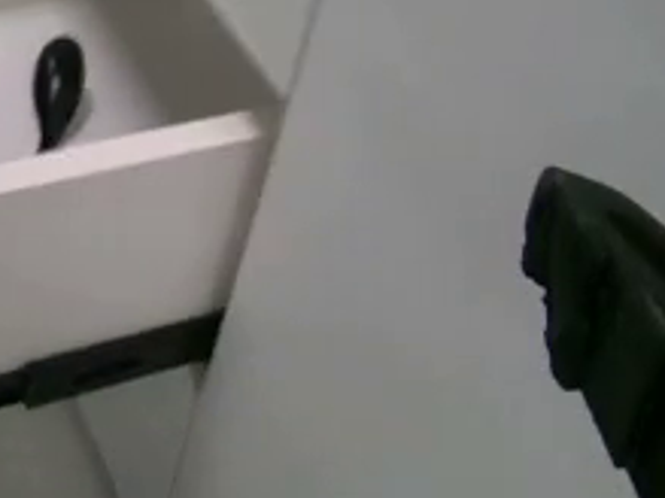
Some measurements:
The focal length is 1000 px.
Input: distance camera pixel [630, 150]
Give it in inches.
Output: around 10.3 in
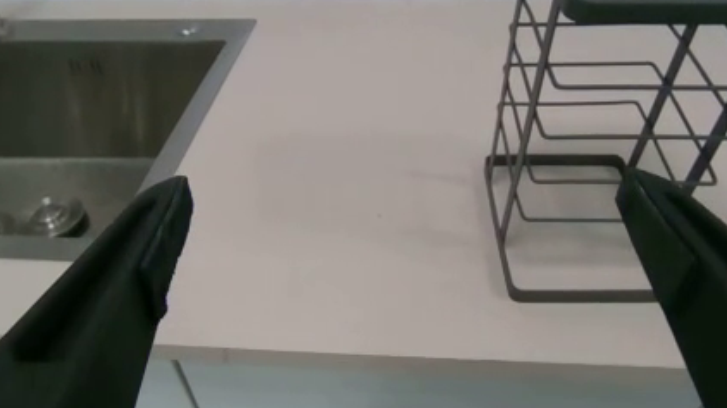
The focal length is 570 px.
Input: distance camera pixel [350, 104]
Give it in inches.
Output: around 22.0 in
